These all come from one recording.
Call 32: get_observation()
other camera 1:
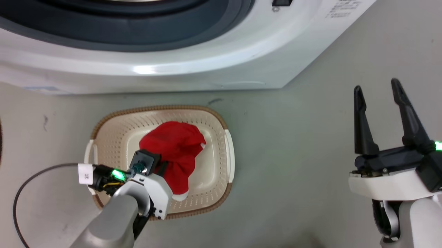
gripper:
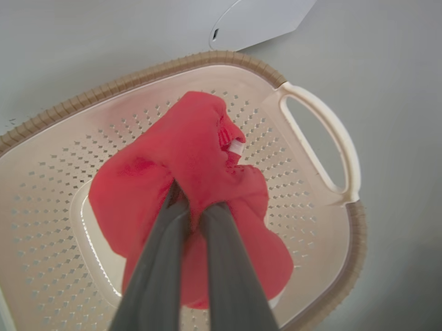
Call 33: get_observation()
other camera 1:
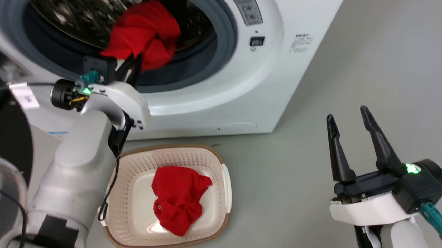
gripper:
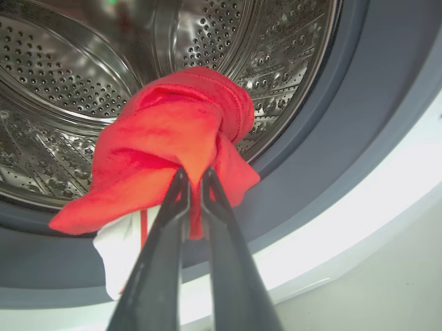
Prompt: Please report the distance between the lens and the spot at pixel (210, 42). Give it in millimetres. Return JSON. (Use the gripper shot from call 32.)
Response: {"answer_mm": 289}

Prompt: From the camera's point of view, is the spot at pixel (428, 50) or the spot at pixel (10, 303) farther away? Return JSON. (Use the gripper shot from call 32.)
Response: {"answer": "spot at pixel (428, 50)"}

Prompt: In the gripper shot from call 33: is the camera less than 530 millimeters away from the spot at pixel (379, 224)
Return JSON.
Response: {"answer": true}

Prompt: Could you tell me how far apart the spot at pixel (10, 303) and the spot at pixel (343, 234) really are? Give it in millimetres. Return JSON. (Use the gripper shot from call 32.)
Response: {"answer_mm": 281}

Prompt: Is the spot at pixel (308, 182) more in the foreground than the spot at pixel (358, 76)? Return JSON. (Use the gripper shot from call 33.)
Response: {"answer": false}

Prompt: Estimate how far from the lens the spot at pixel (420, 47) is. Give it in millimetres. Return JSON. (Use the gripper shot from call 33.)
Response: {"answer_mm": 138}

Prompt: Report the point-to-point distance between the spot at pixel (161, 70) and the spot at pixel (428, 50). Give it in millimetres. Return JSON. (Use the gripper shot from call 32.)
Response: {"answer_mm": 537}

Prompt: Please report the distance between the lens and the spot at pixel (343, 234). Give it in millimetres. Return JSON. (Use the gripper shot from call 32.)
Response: {"answer_mm": 220}

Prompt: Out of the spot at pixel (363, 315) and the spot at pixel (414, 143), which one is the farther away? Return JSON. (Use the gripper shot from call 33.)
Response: {"answer": "spot at pixel (363, 315)"}

